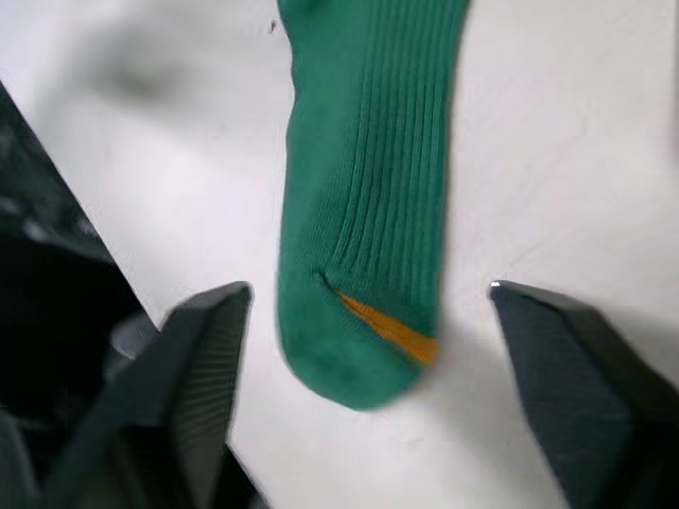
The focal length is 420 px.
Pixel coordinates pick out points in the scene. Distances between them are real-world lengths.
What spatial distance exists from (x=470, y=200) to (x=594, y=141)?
0.040 meters

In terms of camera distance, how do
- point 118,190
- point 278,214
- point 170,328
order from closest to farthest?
1. point 170,328
2. point 278,214
3. point 118,190

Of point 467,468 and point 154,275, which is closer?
point 467,468

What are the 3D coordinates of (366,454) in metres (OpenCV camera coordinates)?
(0.009, 0.067, 0.139)

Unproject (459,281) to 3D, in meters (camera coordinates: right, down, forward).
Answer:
(0.040, 0.009, 0.135)

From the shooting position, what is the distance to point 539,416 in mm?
82

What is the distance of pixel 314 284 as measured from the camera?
0.149 meters

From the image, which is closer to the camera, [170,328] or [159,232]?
[170,328]

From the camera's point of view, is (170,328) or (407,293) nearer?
(170,328)

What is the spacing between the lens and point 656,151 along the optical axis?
11.6 cm

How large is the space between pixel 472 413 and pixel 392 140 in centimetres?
9.7

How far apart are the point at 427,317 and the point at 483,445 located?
4.1cm

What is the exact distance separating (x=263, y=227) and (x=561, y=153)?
4.72 inches

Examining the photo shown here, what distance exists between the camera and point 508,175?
13.4 centimetres

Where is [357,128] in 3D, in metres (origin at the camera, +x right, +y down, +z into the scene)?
(0.007, -0.048, 0.156)

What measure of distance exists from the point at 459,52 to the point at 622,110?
5.9cm

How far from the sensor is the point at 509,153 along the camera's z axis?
0.445 feet

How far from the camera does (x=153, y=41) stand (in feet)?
0.893

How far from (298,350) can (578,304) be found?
9.8 centimetres

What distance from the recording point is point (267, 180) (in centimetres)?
18.9

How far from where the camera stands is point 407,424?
13.4cm

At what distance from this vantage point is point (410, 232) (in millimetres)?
144

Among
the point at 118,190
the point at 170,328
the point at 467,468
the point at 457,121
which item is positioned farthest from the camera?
the point at 118,190
